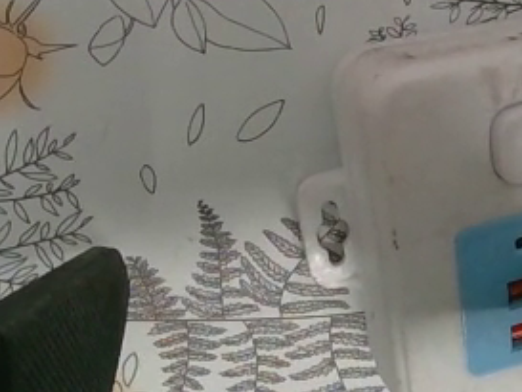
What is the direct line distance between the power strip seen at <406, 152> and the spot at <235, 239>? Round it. Around 5 cm, point to point.
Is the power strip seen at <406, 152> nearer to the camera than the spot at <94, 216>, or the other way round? Going with the power strip seen at <406, 152>.
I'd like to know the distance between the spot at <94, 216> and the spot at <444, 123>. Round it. About 8 cm, straight-line.
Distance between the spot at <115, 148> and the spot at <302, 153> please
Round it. Best guess: 4 cm.
